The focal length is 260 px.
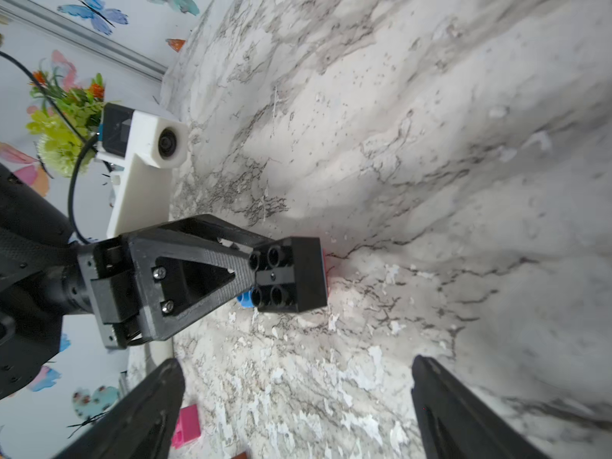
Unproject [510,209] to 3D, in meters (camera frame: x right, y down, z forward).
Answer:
(0.082, -0.007, 0.109)

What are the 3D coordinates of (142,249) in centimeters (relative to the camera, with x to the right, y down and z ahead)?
(-9.8, 1.1, 14.7)

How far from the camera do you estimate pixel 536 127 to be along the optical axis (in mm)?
105

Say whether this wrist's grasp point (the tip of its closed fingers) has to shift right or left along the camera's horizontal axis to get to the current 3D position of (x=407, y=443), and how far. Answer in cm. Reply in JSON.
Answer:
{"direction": "right", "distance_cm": 5.4}

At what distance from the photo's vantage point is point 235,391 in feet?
0.790

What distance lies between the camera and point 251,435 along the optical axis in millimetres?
216

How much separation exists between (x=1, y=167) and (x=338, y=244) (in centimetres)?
21.2

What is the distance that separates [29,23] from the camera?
492mm

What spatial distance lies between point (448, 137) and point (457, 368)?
0.099 m

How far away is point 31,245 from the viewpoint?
0.153m

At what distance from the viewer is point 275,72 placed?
24.5 cm

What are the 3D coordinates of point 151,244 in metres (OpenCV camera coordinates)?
(-0.092, 0.008, 0.147)

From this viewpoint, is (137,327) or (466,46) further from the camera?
(137,327)

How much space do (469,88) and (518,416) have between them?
0.128 meters

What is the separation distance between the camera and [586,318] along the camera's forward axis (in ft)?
0.301

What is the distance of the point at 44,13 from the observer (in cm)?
49.0

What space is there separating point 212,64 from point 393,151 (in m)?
0.343

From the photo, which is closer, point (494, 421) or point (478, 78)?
point (494, 421)

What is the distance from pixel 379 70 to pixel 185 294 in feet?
0.591

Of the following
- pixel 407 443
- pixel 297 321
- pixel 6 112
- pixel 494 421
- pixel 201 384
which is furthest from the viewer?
pixel 6 112

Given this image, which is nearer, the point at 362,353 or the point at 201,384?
the point at 362,353

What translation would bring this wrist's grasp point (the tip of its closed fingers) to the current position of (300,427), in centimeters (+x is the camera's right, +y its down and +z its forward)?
(0.1, 7.6, 8.2)

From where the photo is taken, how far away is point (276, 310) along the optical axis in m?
0.118

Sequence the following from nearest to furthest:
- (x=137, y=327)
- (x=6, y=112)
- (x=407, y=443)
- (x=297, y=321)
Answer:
1. (x=407, y=443)
2. (x=137, y=327)
3. (x=297, y=321)
4. (x=6, y=112)

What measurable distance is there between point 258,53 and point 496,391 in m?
0.314

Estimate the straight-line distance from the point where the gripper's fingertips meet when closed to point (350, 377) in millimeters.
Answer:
72

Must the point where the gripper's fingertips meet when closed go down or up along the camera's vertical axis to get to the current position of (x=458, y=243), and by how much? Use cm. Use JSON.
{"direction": "up", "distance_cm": 4.4}
